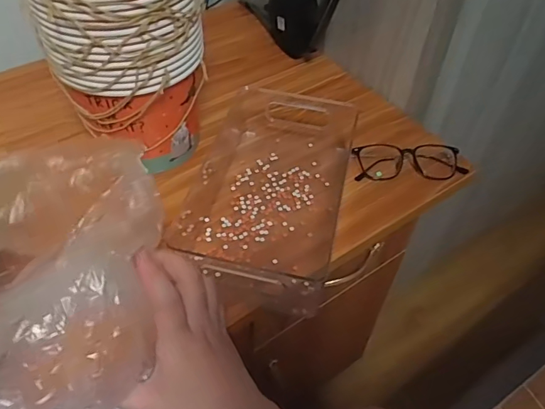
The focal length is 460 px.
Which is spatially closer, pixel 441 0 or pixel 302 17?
pixel 441 0

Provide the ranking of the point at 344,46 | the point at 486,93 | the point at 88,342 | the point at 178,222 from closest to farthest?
1. the point at 88,342
2. the point at 178,222
3. the point at 344,46
4. the point at 486,93

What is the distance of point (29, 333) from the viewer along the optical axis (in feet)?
0.817

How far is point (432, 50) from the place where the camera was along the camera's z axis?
0.579m

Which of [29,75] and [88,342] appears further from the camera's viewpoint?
[29,75]

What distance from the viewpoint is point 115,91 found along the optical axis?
45.6 cm

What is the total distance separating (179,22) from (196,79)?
77 mm

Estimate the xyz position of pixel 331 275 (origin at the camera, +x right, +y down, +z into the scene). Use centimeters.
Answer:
(8.5, 10.3, 66.0)

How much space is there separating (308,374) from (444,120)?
1.910 ft

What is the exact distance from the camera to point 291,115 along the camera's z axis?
644 mm

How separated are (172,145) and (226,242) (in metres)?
0.142

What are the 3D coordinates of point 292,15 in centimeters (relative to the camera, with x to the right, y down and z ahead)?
(3.0, -28.8, 69.7)

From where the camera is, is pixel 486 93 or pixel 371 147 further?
pixel 486 93

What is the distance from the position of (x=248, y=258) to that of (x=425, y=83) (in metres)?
0.349

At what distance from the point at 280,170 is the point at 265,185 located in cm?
3.1

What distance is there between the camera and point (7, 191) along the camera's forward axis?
0.948 ft

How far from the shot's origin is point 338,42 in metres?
0.704

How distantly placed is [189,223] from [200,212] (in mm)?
18

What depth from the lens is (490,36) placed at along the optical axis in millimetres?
737

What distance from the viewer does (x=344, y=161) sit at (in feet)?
1.921

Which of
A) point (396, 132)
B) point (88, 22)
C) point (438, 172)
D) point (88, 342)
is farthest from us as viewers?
point (396, 132)

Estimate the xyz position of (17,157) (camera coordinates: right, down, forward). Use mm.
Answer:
(-156, -29, 280)

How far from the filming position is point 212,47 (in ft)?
2.659
